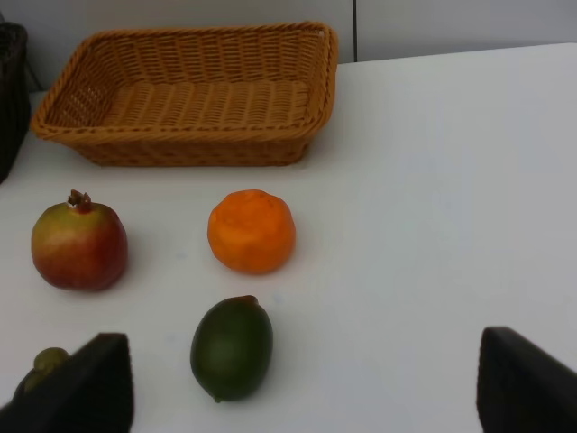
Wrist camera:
Find the left/right offset of the mangosteen seen at column 40, row 365 relative to the tips of the gripper.
A: left by 16.7 cm B: right by 16.7 cm
A: left by 16.7 cm
How far does the hand have to reach forward to get level with the mangosteen seen at column 40, row 365?
A: 20.1 cm B: 11.2 cm
A: 20.1 cm
Along the gripper's forward direction, how far do the fingertips have left to the pomegranate seen at column 79, row 245?
A: 28.6 cm B: 58.3 cm C: 243.5 cm D: 119.2 cm
A: 28.6 cm
To get my fingers lined up with the pomegranate seen at column 79, row 245, which way and how far do I move sideways?
A: left by 16.4 cm B: right by 16.4 cm
A: left by 16.4 cm
How much approach distance remains between the fingertips and the light tan basket seen at column 181, row 149?
A: 42.0 cm B: 65.7 cm
A: 42.0 cm
Please report the up or down distance, in the wrist camera image, between the gripper's pointing line and the mangosteen seen at column 40, row 365.
A: up by 15.4 cm B: down by 15.4 cm
B: down by 15.4 cm
Which way is the light tan basket seen at column 181, row 149 from the fingertips, left or right, and how far?
A: left by 10.6 cm B: right by 10.6 cm
A: left by 10.6 cm
